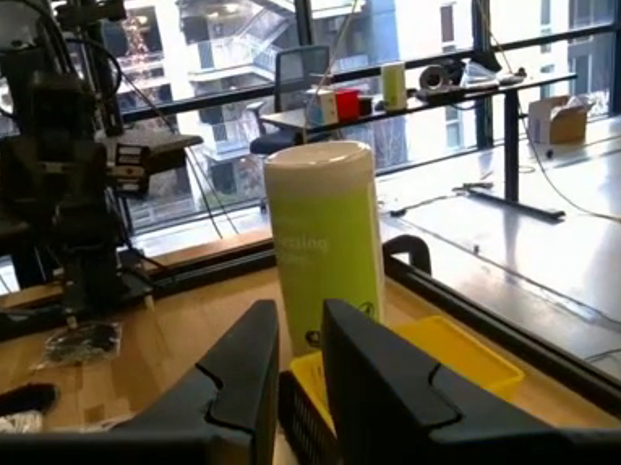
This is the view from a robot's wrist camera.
**Do you think the spot at (428, 174) or the spot at (441, 230) is closer to the camera?**
spot at (441, 230)

**depth from camera for the spot at (620, 213)
Use meters. Just the number.**
3.17

**From where this photo was taken, how far away is the spot at (531, 76)? Use meters. Just the number.**
3.27

**For this image, determine the depth of the spot at (427, 214). Use meters. Just the number.**
3.58

**What's the distance to the spot at (266, 130) from the camera position? Use meters. Just the number.**
3.55

**What depth would a depth sensor at the camera report for the spot at (289, 117)? Use meters. Just the number.**
2.89

